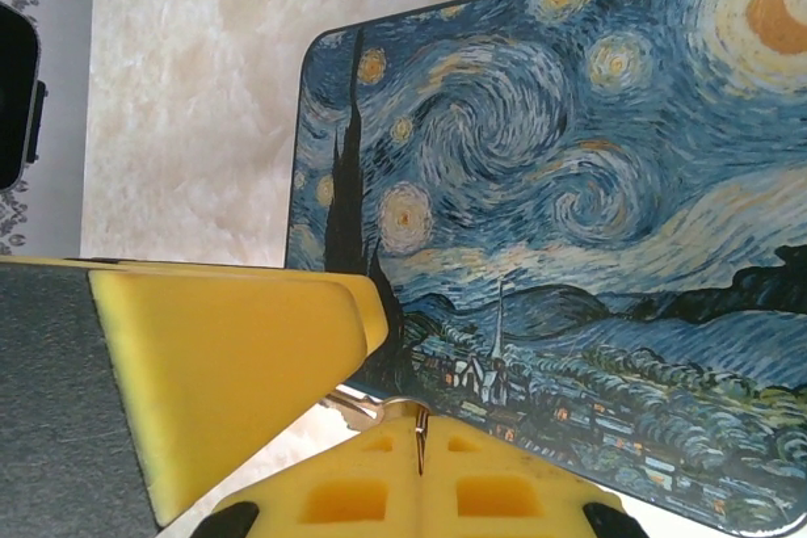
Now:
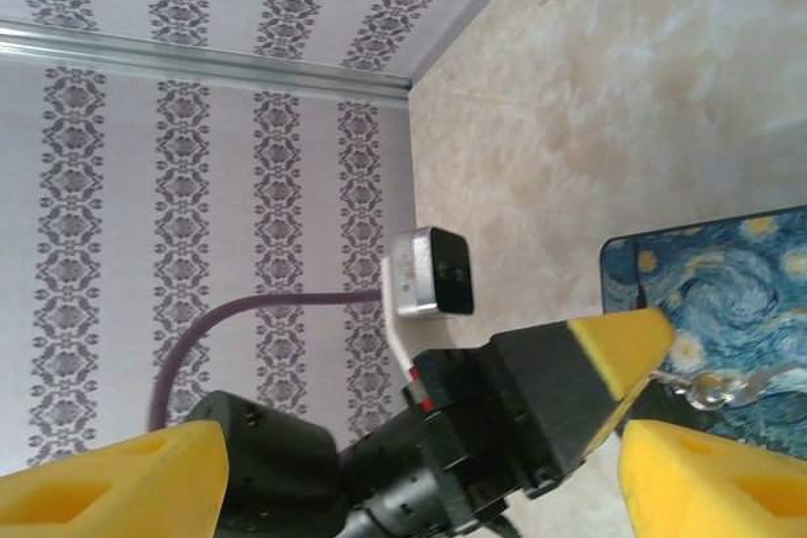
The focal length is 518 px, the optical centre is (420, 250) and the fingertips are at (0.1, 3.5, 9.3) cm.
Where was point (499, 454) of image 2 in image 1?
out of view
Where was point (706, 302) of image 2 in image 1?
[451, 135]
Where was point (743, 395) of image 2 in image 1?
[479, 291]
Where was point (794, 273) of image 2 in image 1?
[602, 80]
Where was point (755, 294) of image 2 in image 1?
[530, 119]
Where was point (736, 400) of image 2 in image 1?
[467, 300]
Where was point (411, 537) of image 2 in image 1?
out of view
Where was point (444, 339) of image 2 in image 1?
out of view
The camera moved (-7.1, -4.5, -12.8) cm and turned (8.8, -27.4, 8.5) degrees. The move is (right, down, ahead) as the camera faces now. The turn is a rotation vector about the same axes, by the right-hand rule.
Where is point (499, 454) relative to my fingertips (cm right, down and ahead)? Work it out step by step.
In image 1: out of view, so can't triangulate
Depth by eye ~ 21.0 cm
Right of the camera = (x - centre x) * depth / focal length = (499 - 420) * 21.0 / 518 = 3.2 cm
Down from the camera = (y - centre y) * depth / focal length = (454 - 250) * 21.0 / 518 = 8.3 cm
Offset = (right, down, depth) - fingertips = (3.2, 8.3, 21.0) - (0.1, 3.5, 9.3) = (3.1, 4.8, 11.7) cm
Between the fingers? no
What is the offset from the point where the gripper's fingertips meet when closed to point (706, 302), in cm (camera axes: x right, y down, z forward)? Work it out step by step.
In image 1: (451, 135)
Lens distortion: small
Corrected for the turn = (451, 135) rotated by (-8.8, 27.4, -8.5) degrees = (709, 183)
Parallax in y = 183 - 302 = -119 px
Pixels from centre = 183 - 250 = -67 px
Depth = (focal length * move down - pixels from centre * move ahead) / parallax = (518 * (-4.5) - (-67) * (-12.8)) / (-119) = (-2331 - 857.6) / (-119) = -3188.6 / (-119) = 26.8 cm
Right of the camera ~ 15.0 cm
Down from the camera ~ 2.7 cm
Offset = (right, down, depth) - fingertips = (15.0, 2.7, 26.8) - (0.1, 3.5, 9.3) = (14.9, -0.8, 17.5) cm
Between the fingers? no
